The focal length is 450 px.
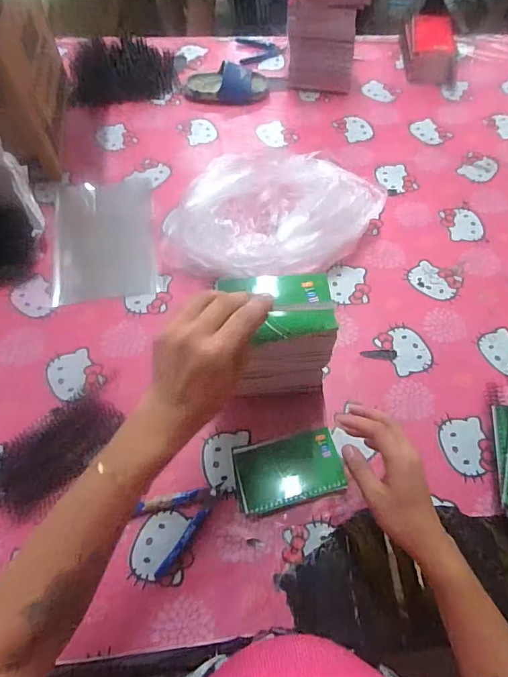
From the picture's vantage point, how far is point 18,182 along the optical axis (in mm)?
729

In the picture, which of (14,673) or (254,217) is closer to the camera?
(14,673)

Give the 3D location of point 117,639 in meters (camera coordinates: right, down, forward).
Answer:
(-0.149, 0.332, 0.505)

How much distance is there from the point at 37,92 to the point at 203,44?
1.536 feet

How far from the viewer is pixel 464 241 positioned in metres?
0.77

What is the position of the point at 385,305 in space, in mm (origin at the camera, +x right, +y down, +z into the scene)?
(214, -53, 709)

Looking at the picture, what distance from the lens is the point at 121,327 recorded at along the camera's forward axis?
2.288ft

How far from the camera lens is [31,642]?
0.33 m

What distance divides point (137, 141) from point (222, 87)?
221mm

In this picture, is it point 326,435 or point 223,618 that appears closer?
point 223,618

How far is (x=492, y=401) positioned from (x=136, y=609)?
51.2cm

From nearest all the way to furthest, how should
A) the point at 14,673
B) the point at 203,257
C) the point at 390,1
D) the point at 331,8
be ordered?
the point at 14,673
the point at 203,257
the point at 331,8
the point at 390,1

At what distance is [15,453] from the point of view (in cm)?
60.6

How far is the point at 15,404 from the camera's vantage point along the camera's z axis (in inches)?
25.43

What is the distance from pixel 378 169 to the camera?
864 mm

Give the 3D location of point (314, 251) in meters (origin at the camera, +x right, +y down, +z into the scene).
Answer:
(0.097, -0.138, 0.701)

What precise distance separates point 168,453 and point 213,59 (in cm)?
101.0

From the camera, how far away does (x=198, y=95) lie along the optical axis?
96.7 cm

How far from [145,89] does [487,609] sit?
108.5 centimetres

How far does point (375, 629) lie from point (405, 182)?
73.7 cm

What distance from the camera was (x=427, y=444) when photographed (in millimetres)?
597

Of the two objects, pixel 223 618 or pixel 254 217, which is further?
pixel 254 217

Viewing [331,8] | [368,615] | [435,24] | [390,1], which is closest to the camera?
[368,615]
